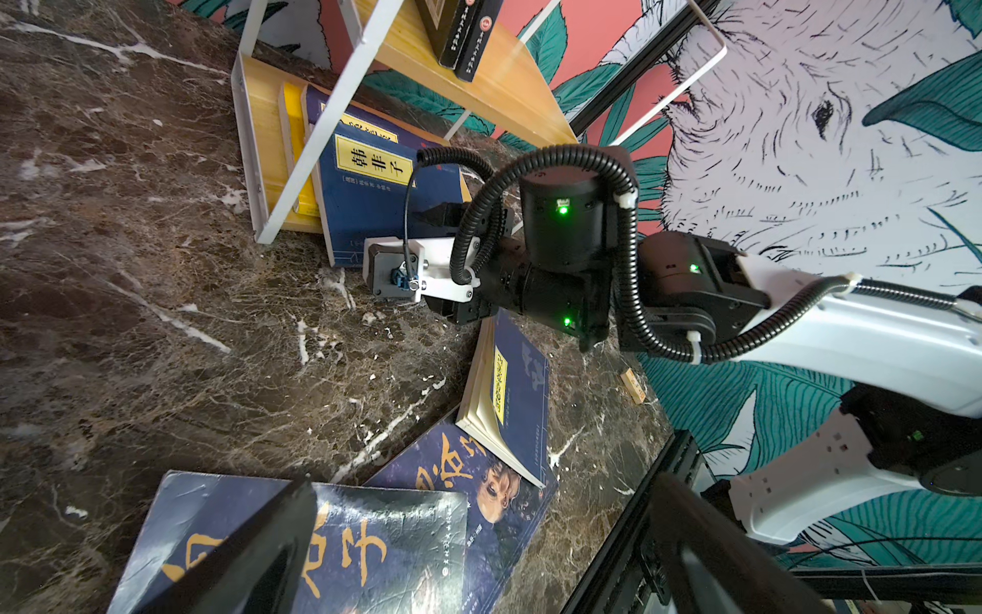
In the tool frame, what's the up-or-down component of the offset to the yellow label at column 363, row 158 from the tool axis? 46 mm up
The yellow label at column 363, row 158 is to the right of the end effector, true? no
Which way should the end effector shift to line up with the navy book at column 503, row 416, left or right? right
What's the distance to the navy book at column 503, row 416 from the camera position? 377 mm
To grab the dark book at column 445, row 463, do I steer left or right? left
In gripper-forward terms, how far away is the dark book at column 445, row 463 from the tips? 166 mm
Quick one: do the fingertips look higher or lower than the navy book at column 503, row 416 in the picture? lower
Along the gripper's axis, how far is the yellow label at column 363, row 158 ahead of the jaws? 327 mm
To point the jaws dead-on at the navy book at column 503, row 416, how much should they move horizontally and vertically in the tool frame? 28 mm right, 191 mm down
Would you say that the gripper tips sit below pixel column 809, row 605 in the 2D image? no
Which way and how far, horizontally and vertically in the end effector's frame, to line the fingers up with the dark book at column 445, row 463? 31 mm left, 193 mm down
